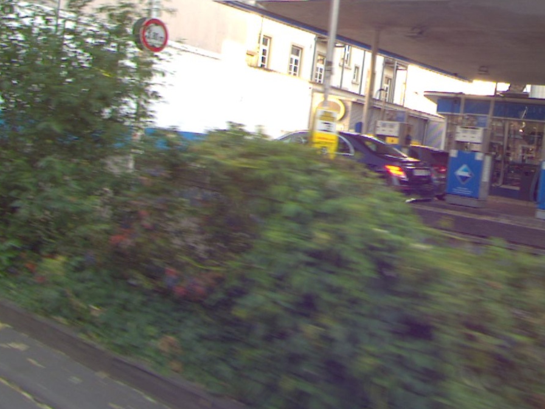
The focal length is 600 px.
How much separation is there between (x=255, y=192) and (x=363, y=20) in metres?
10.9

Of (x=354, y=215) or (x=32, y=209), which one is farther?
(x=32, y=209)

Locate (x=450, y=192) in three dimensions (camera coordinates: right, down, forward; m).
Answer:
(3.94, -0.24, 12.92)

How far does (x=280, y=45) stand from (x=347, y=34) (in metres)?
21.2

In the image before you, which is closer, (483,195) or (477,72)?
(483,195)

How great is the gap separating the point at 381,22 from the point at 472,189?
4.29 meters

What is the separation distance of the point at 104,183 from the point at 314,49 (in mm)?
34993

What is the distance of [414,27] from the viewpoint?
1344 centimetres

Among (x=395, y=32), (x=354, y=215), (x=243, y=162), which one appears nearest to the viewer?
(x=354, y=215)

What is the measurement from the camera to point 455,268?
23.1ft

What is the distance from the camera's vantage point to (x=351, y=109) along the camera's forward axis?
29690 millimetres

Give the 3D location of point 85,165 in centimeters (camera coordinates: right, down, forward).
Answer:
(-155, -33, 548)

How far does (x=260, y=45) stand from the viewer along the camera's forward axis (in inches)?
1143

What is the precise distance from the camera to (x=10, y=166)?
5.98 m

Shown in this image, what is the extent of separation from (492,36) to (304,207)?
11447 mm

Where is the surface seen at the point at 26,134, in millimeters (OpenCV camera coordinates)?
(-1915, -555, 5190)

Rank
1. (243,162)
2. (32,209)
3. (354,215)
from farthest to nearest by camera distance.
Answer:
(32,209) → (243,162) → (354,215)

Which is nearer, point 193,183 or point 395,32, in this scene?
point 193,183

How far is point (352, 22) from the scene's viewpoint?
14.0 m

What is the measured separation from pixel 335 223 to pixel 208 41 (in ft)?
78.4

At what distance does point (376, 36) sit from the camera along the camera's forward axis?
14.5 metres

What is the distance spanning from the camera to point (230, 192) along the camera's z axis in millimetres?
4273

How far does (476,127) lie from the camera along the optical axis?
1283cm
